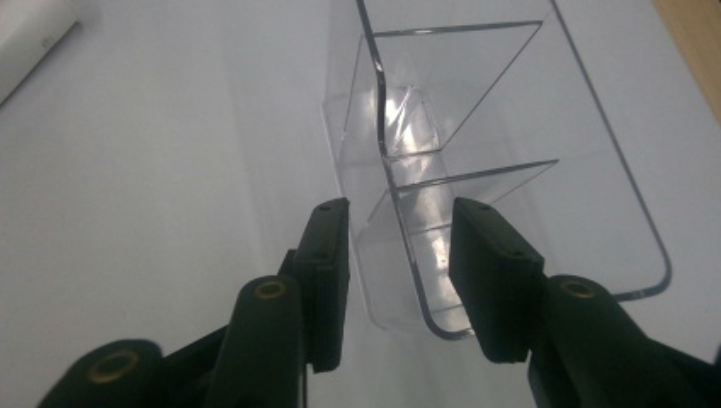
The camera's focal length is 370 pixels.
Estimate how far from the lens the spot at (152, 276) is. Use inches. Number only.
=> 6.5
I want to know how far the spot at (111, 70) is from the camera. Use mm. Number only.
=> 191
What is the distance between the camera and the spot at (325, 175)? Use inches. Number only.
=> 7.5
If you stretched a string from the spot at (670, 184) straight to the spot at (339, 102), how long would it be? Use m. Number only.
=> 0.206
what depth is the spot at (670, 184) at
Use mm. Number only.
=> 223
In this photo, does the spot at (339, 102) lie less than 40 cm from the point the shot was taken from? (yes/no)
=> yes
